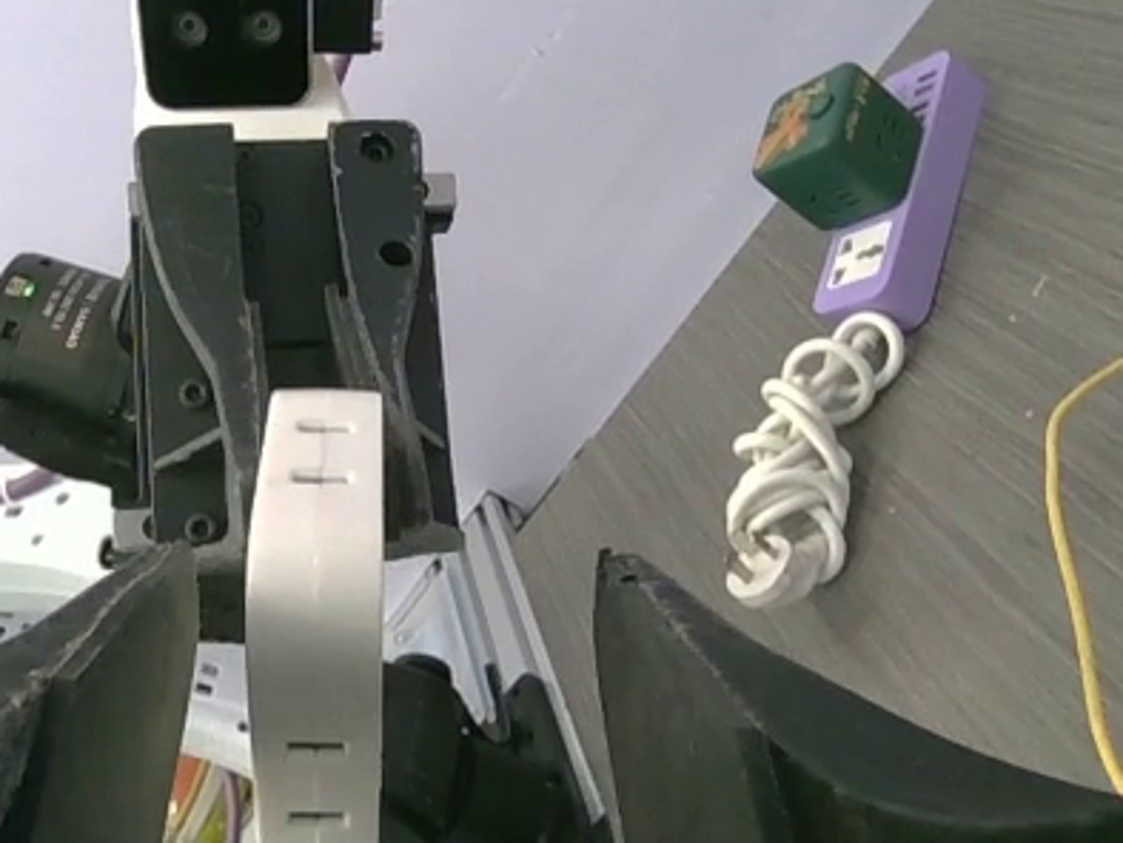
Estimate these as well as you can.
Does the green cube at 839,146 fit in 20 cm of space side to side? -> yes
